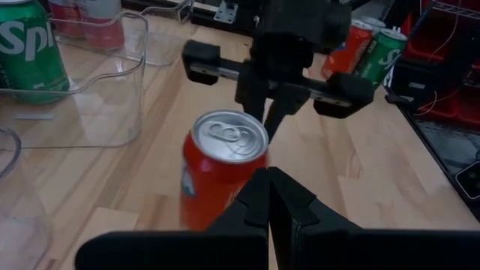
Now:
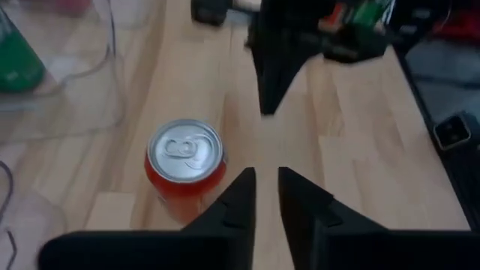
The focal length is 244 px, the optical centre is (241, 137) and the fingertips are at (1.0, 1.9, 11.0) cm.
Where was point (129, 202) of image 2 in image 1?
[131, 220]
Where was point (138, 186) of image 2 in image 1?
[142, 205]
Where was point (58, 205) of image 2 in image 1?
[50, 216]
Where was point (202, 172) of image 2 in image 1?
[244, 158]
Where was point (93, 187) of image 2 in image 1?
[93, 201]
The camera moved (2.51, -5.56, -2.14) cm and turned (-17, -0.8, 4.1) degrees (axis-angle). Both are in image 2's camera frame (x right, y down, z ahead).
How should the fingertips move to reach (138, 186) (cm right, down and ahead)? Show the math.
Match in image 1: (142, 205)
Lens distortion: small
Without the rotation = (142, 205) rotated by (17, 0.8, -4.1) degrees = (152, 137)
Shift in y = 137 - 186 = -49 px
Pixels from centre = 137 - 137 = 0 px
Depth = (focal length · move down - pixels from centre · move ahead) / shift = (244 · (-5.56) - 0 · (-2.14)) / (-49) = (-1356.64 - 0) / (-49) = -1356.64 / (-49) = 27.7 cm
Right of the camera ≈ -11.9 cm
Down from the camera ≈ 5.6 cm
Offset = (right, down, depth) - fingertips = (-11.9, 5.6, 27.7) - (1.0, 1.9, 11.0) = (-12.9, 3.7, 16.7) cm
Between the fingers? no
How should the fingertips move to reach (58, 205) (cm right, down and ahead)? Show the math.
Match in image 1: (50, 216)
Lens distortion: small
Without the rotation = (50, 216) rotated by (17, 0.8, -4.1) degrees = (69, 153)
Shift in y = 153 - 205 = -52 px
Pixels from centre = 153 - 137 = 16 px
Depth = (focal length · move down - pixels from centre · move ahead) / shift = (244 · (-5.56) - 16 · (-2.14)) / (-52) = (-1356.64 - (-34.24)) / (-52) = -1322.4 / (-52) = 25.4 cm
Right of the camera ≈ -19.3 cm
Down from the camera ≈ 7.2 cm
Offset = (right, down, depth) - fingertips = (-19.3, 7.2, 25.4) - (1.0, 1.9, 11.0) = (-20.3, 5.3, 14.4) cm
Between the fingers? no
